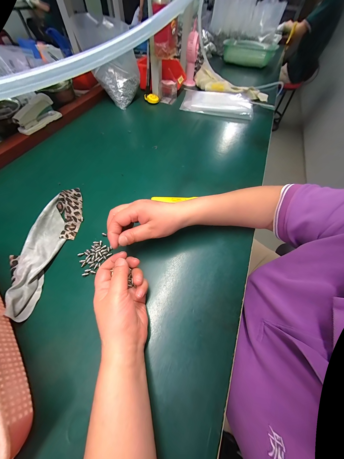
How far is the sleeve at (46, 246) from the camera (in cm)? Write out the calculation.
Endpoints: (78, 188), (5, 315)
Actual span ~ 26.2 cm
Span in the image = sqrt((78 - 5)**2 + (315 - 188)**2) = 146 px
Focal length ~ 150 px
Distance from the camera = focal length * actual span / span in the image = 150 * 26.2 / 146 = 26.9 cm
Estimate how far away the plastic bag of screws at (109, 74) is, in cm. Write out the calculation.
Endpoints: (78, 13), (124, 109)
Actual span ~ 34.7 cm
Span in the image = sqrt((124 - 78)**2 + (109 - 13)**2) = 106 px
Distance from the camera = focal length * actual span / span in the image = 150 * 34.7 / 106 = 49.1 cm
